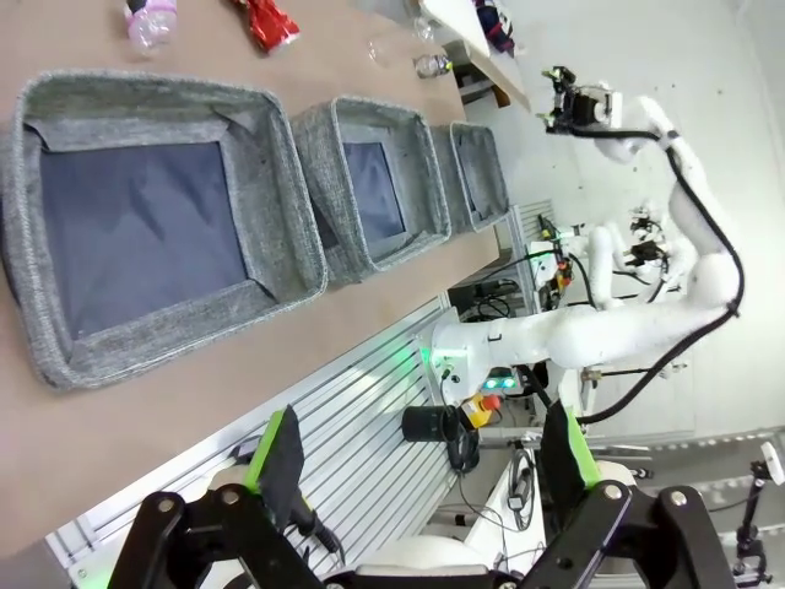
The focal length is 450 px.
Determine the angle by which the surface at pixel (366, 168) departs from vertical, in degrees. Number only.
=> 89
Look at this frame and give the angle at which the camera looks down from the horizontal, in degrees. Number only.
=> 32
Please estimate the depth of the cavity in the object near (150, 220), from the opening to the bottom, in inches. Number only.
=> 3
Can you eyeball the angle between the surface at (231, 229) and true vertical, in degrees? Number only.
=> 88
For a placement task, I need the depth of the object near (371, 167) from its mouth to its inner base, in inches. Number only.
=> 3
